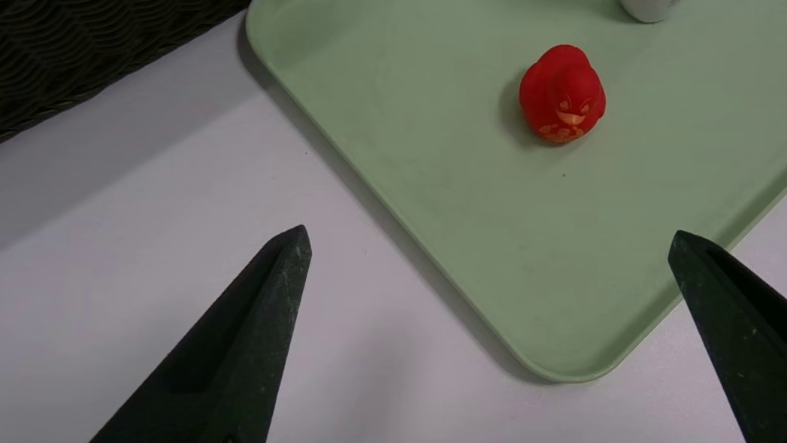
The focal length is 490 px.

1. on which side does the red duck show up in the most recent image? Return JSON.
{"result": "right"}
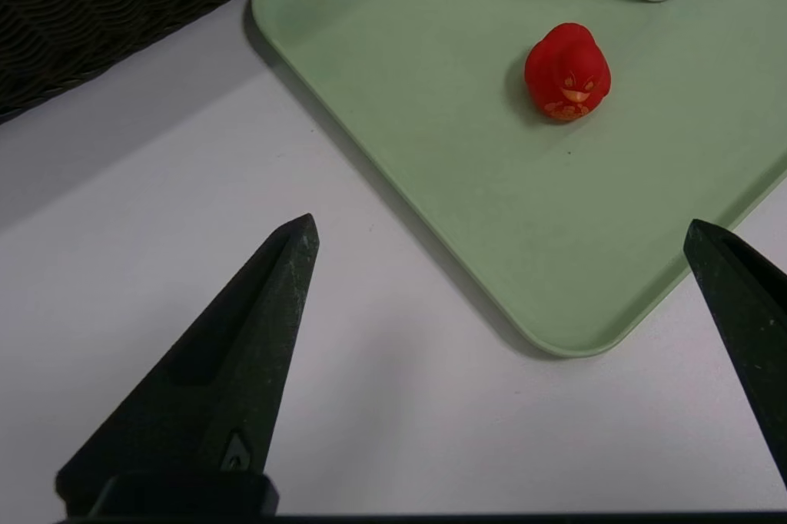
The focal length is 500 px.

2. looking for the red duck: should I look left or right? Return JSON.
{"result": "right"}
